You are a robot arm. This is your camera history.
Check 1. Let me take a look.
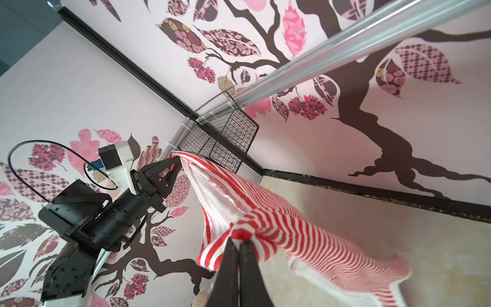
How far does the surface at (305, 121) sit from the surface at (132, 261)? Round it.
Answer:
Roughly 78 cm.
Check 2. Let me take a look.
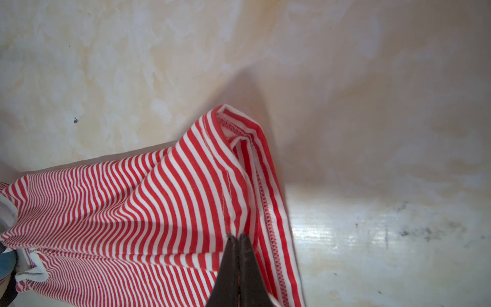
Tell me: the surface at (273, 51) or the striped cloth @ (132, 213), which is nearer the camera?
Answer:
The surface at (273, 51).
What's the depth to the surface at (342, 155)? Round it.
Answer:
Roughly 10 cm.
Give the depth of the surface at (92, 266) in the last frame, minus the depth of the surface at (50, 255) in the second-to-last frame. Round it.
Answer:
-30 cm.
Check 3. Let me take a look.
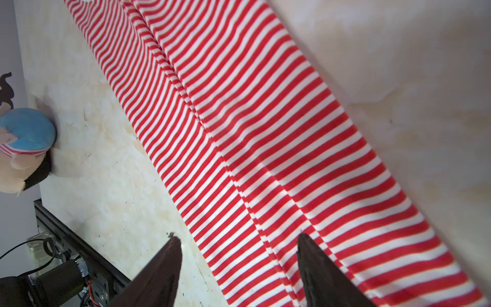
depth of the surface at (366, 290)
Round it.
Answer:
Roughly 13 cm.
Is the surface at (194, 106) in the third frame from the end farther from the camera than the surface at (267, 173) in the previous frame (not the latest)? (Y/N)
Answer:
Y.
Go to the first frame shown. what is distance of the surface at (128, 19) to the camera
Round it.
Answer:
Roughly 45 cm.
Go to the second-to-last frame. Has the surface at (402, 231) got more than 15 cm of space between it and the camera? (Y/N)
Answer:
N.
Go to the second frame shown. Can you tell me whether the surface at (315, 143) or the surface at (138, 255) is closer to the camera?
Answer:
The surface at (315, 143).
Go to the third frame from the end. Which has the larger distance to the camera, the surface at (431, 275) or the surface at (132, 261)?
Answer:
The surface at (132, 261).
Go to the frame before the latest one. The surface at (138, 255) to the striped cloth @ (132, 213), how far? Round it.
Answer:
Roughly 4 cm.
